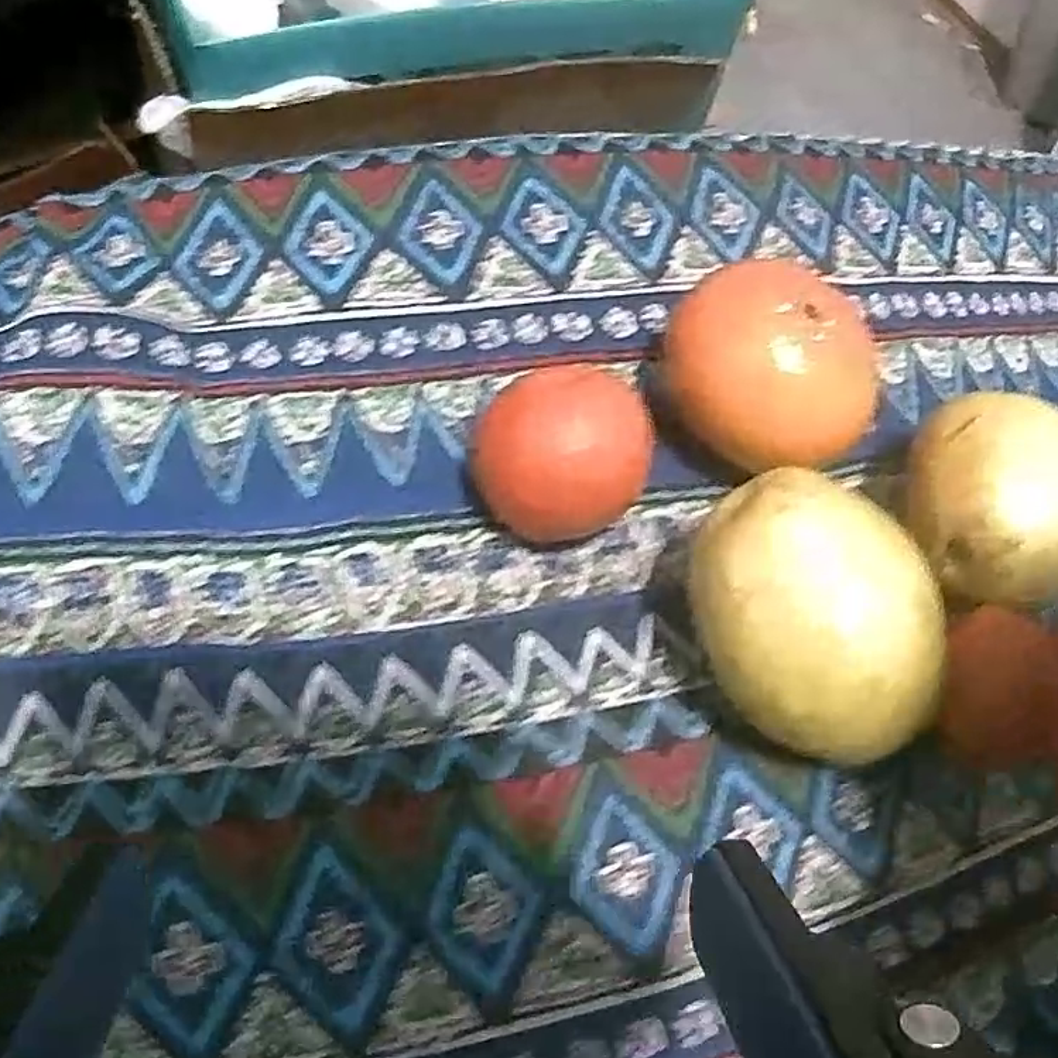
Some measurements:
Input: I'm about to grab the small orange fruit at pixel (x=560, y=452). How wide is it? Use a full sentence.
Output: The physical width of the small orange fruit at pixel (x=560, y=452) comes out to 0.048 meters.
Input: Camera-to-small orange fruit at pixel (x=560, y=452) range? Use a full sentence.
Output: The range from the camera to the small orange fruit at pixel (x=560, y=452) is 0.204 meters.
